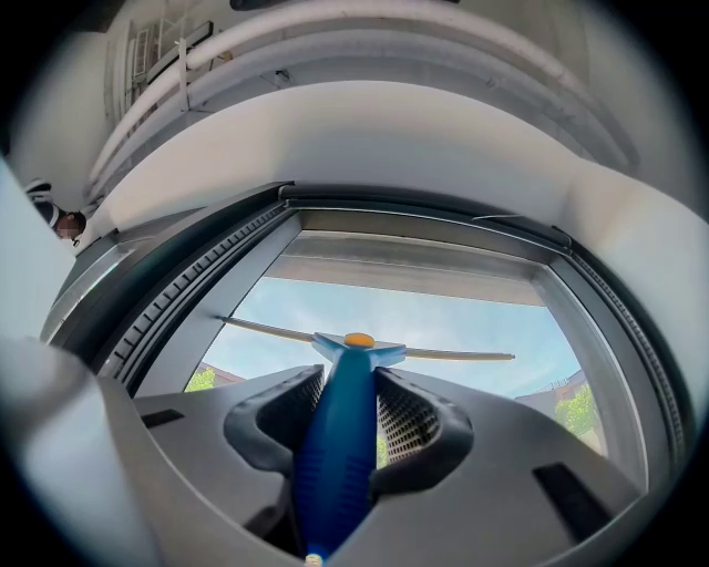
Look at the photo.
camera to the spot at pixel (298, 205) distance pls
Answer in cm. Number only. 30.8
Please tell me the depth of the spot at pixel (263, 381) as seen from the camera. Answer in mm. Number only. 73
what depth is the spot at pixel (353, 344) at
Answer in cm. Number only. 12.2
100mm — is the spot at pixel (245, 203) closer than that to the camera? no
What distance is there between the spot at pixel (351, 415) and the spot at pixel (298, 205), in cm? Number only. 34.5
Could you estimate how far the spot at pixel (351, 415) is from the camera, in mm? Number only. 77
